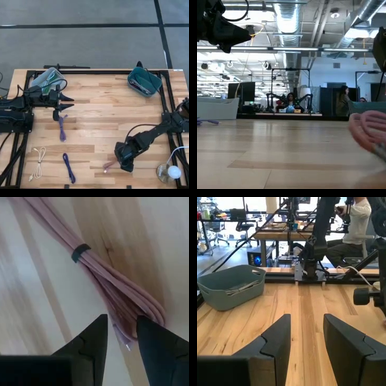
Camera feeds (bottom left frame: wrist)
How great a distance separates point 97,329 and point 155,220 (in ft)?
0.214

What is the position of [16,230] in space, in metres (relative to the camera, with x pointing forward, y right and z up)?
(0.124, -0.054, 0.043)

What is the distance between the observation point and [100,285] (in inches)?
4.19

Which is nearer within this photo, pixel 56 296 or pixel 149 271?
pixel 149 271

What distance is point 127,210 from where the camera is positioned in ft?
0.309

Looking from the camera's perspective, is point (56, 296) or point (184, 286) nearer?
point (184, 286)

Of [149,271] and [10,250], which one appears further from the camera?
[10,250]

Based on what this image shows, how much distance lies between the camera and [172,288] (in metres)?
0.098

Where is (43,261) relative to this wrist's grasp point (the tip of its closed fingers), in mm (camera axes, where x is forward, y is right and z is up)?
(16, -54, 41)

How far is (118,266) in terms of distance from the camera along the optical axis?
0.346ft

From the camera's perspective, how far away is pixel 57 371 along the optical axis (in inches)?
1.46

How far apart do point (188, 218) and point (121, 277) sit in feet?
0.154

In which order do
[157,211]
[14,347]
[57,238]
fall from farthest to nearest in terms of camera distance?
1. [14,347]
2. [57,238]
3. [157,211]

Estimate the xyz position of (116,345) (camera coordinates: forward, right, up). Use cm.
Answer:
(12.2, 1.6, -3.9)

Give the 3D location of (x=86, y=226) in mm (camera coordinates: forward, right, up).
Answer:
(105, -5, 40)

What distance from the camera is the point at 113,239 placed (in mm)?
102

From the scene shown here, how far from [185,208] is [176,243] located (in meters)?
0.018

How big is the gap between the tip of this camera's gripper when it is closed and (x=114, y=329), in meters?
0.009

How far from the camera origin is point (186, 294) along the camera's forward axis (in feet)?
0.318

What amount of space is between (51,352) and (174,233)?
0.431 ft

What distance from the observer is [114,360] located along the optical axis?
5.07 inches

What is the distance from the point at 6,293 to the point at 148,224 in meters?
0.122

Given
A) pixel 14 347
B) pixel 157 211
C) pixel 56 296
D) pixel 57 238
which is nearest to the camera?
pixel 157 211

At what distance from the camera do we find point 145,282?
10.2 centimetres

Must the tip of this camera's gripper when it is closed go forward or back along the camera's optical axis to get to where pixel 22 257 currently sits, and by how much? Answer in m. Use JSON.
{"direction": "forward", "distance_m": 0.022}

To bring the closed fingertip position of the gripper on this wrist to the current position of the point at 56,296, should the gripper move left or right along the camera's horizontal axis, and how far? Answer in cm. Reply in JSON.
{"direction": "left", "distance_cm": 4.6}

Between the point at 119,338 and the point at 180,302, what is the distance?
4.6 cm
